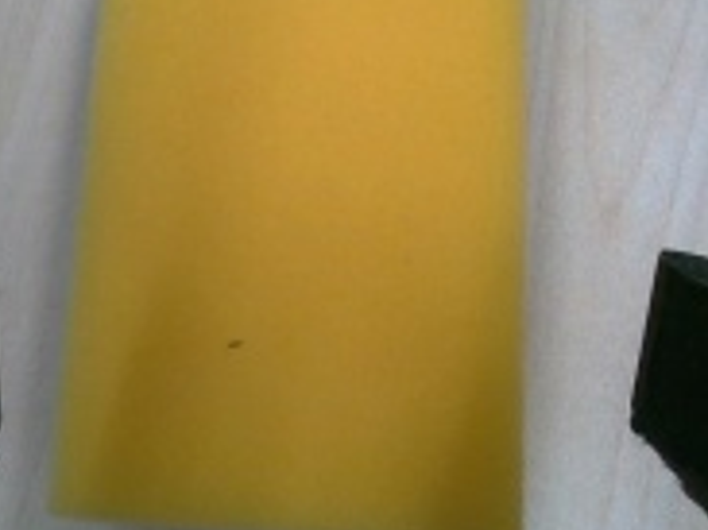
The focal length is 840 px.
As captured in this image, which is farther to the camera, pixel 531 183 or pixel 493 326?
pixel 531 183

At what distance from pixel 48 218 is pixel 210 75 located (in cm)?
5.3

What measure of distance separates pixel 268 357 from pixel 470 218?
0.120 ft

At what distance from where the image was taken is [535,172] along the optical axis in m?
0.167

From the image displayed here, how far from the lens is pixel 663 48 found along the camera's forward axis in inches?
6.82

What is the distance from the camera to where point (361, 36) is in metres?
0.132

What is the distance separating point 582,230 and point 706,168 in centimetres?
2.7

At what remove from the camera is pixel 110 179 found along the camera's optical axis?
127 mm

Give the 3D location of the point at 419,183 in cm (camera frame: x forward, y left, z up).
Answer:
(12.9, -0.9, 1.2)

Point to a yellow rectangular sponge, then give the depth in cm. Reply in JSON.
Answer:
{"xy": [307, 176], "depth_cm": 12.8}

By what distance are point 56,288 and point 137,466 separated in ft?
0.173

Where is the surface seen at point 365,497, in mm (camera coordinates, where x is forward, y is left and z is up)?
(122, -1, -33)

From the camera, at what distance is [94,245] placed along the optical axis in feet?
0.412

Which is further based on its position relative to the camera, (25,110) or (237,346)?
(25,110)

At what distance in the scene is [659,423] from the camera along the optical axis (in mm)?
99

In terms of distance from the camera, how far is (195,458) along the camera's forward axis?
0.397 feet

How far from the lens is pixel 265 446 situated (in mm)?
122
